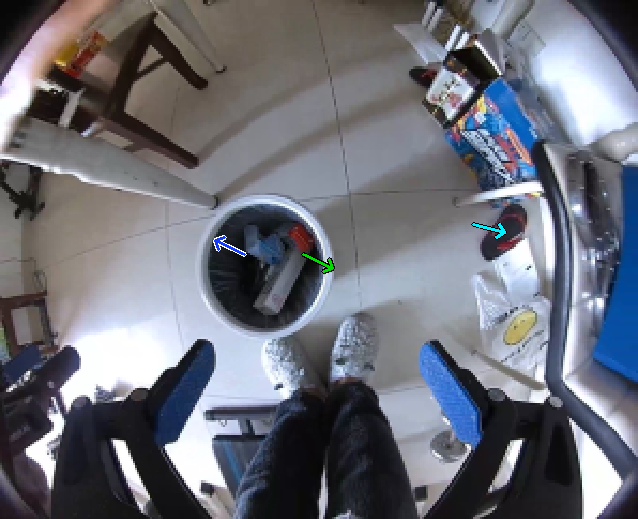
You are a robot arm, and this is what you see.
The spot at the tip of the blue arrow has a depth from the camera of 43.4 centimetres.
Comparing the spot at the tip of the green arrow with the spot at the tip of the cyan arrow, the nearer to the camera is the spot at the tip of the green arrow.
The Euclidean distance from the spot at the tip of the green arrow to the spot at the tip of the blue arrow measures 22.5 centimetres.
